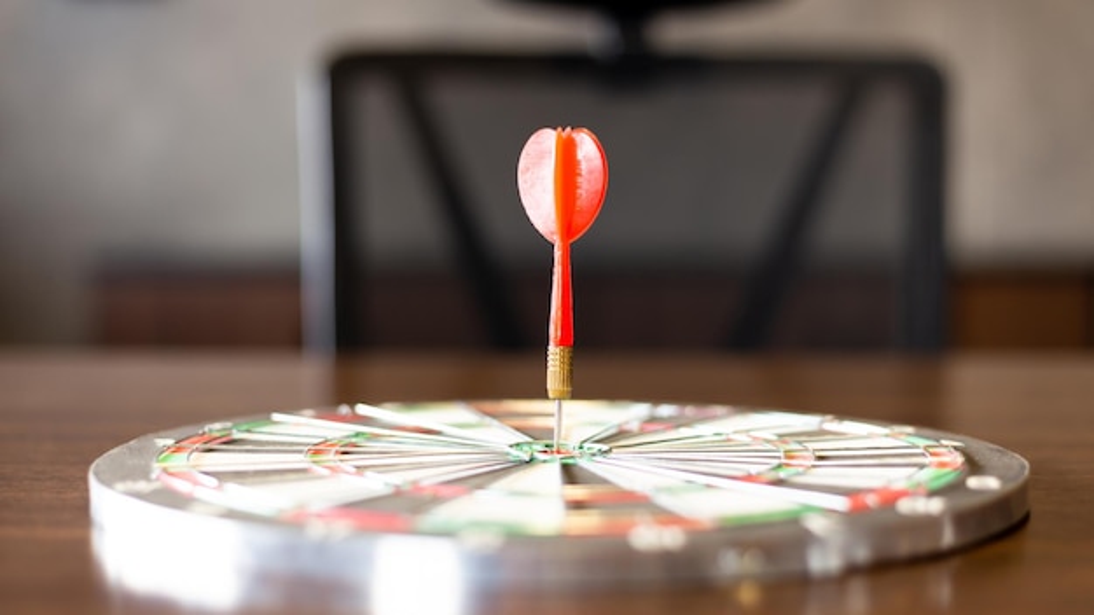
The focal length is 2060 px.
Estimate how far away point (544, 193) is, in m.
0.773
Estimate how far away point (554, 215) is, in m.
0.771
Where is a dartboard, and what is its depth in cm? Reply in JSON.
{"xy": [553, 491], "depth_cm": 68.2}
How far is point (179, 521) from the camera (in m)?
0.661
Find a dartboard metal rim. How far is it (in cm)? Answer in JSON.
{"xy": [544, 561], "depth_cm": 60.6}
